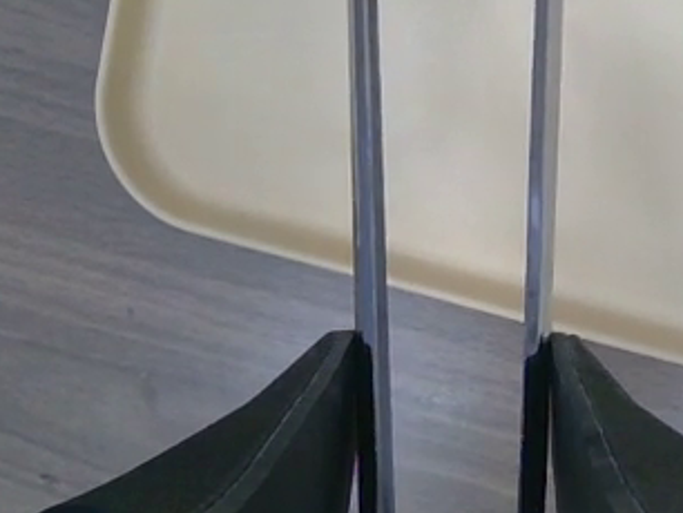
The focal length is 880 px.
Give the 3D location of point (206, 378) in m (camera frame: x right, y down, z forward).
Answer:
(-0.040, 0.037, 0.277)

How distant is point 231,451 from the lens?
0.320ft

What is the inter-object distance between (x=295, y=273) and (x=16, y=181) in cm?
9.0

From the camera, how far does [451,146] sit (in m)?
0.244

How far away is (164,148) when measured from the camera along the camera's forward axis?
10.42 inches

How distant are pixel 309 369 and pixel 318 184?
13.3cm

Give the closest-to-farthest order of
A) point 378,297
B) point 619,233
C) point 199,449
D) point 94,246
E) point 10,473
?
1. point 199,449
2. point 619,233
3. point 378,297
4. point 94,246
5. point 10,473

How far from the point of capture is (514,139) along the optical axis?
23.9 cm

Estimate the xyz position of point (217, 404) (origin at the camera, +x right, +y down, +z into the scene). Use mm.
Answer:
(-37, 45, 278)

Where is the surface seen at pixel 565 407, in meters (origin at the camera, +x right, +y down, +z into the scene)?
(0.028, 0.019, 0.107)

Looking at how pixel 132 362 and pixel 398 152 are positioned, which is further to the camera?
pixel 132 362

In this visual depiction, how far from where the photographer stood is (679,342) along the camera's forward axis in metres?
0.233

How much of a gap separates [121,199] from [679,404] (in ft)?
0.576

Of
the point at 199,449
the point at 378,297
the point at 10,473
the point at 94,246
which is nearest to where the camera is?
the point at 199,449

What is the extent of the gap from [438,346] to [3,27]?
0.159 metres

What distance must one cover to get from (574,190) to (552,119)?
0.068ft

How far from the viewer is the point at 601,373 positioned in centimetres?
11.9

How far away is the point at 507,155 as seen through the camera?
0.240 metres

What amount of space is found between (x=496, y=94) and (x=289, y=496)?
166 mm

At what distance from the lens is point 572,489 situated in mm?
98

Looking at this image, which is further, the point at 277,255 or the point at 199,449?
the point at 277,255

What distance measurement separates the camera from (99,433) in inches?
11.43

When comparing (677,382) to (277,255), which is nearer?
(677,382)
